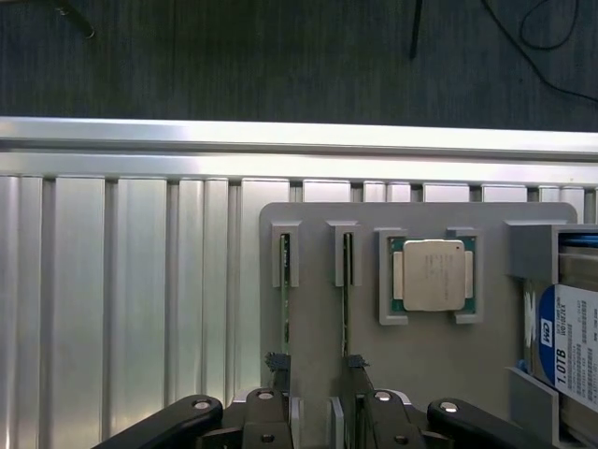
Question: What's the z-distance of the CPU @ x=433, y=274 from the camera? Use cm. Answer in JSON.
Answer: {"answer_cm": 22.1}

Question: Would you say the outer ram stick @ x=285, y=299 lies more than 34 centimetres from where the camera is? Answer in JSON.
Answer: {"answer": false}

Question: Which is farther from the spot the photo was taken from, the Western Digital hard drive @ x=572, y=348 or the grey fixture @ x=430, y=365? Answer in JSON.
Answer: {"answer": "grey fixture"}

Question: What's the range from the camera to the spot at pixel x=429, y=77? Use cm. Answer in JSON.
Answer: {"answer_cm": 111.2}

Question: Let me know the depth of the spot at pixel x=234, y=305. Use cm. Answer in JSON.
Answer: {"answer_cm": 23.9}

